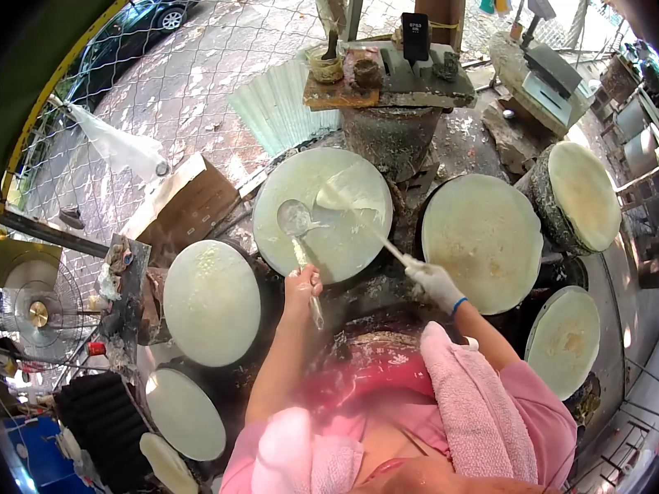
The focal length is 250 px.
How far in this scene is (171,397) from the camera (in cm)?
63.1

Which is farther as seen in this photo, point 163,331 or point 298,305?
point 163,331

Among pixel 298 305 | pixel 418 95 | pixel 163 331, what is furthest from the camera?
pixel 163 331

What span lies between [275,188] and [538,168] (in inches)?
34.24

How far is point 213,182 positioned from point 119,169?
0.638 meters

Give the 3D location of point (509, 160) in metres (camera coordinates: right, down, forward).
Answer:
(1.188, -0.601, 1.303)

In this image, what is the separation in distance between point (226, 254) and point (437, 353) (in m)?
0.620

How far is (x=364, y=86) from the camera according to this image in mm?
581

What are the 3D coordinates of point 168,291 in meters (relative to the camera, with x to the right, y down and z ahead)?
(-0.538, 0.139, 0.710)

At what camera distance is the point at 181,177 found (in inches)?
44.98

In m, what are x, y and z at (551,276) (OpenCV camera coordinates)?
(0.808, 0.090, 0.656)

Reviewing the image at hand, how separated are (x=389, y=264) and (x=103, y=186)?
3.169 metres

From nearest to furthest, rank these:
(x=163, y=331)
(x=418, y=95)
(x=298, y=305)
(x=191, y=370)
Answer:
(x=298, y=305)
(x=418, y=95)
(x=191, y=370)
(x=163, y=331)

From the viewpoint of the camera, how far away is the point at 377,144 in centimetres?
80.2

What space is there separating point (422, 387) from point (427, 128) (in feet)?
2.575

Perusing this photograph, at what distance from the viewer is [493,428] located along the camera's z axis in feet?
0.506

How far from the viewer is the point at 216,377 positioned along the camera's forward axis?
0.752 meters

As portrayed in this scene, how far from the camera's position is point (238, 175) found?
5.628 ft

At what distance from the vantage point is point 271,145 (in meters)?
1.352

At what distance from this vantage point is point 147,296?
33.34 inches

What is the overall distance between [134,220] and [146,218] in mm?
143

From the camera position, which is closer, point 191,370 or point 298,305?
point 298,305
